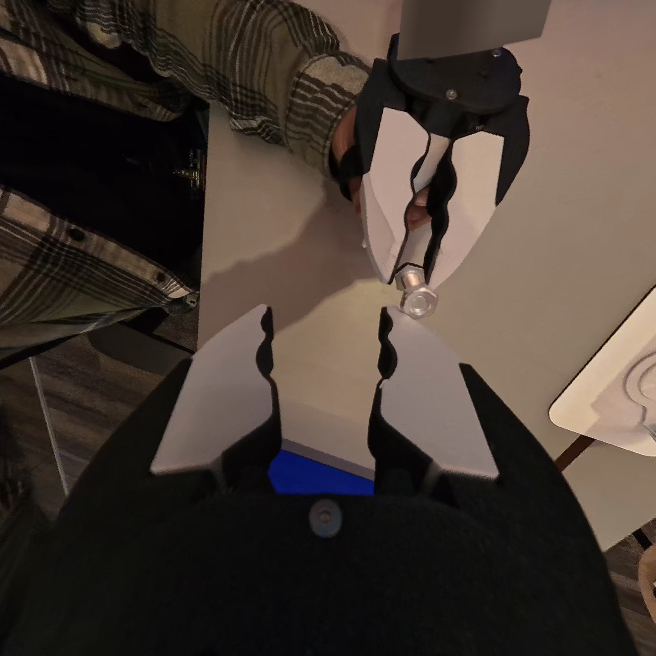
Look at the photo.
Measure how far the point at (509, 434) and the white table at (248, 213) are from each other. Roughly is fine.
36 cm
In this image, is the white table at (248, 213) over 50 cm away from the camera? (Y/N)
N
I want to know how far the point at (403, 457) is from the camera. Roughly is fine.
7 cm
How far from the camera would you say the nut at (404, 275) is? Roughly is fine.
13 cm
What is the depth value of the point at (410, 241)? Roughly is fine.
32 cm
